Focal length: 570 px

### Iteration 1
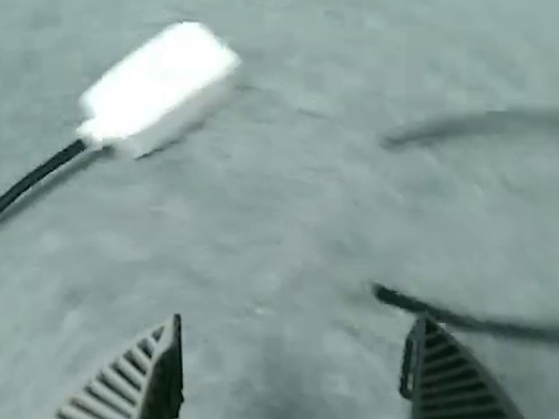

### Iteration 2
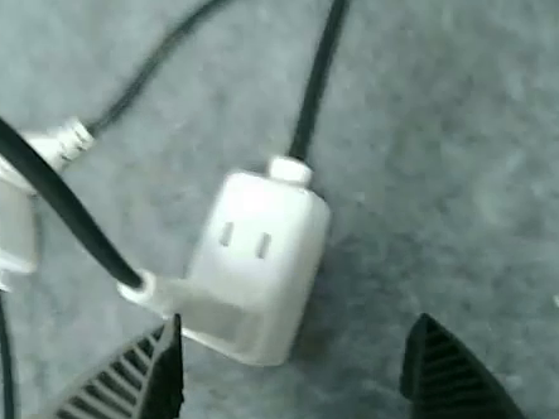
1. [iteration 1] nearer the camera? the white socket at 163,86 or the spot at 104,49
white socket at 163,86
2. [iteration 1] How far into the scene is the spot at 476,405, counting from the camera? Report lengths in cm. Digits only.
10.2
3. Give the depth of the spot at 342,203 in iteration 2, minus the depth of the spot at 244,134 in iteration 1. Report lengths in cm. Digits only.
-5.6
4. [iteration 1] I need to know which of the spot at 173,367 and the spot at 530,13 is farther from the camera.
spot at 530,13
